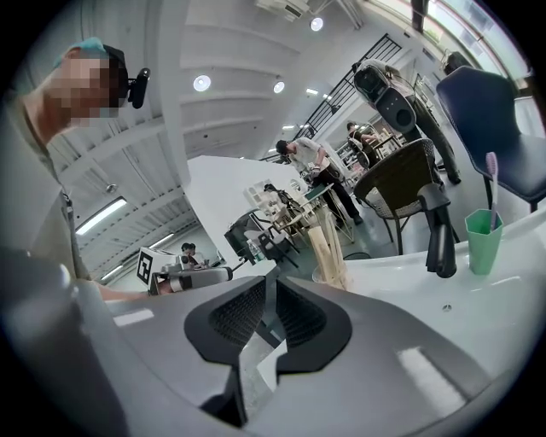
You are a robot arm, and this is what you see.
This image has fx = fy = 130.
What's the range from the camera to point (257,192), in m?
Approx. 3.715 metres.
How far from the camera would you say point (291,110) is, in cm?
Approx. 519.9 centimetres.
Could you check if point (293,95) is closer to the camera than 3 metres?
Nope.
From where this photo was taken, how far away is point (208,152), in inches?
Approx. 223.9 inches.
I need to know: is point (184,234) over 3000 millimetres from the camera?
Yep.
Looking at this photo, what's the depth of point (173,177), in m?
Approx. 2.219 metres.
